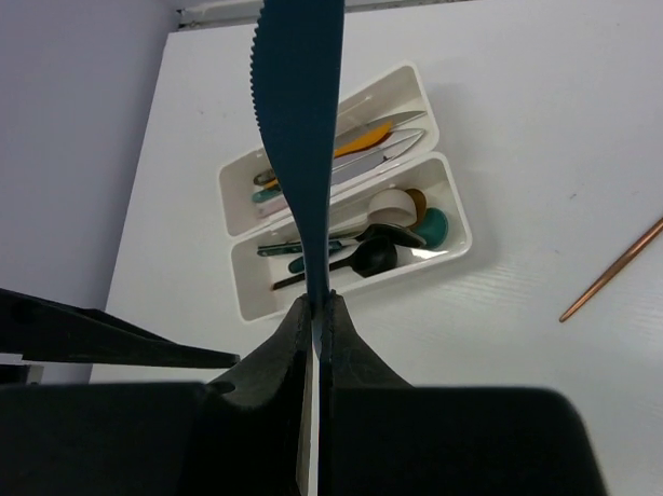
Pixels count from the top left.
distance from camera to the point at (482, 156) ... 41.4 cm
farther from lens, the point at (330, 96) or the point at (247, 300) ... the point at (247, 300)
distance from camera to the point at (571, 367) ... 35.3 cm
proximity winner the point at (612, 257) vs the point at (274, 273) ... the point at (612, 257)
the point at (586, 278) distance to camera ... 35.5 cm
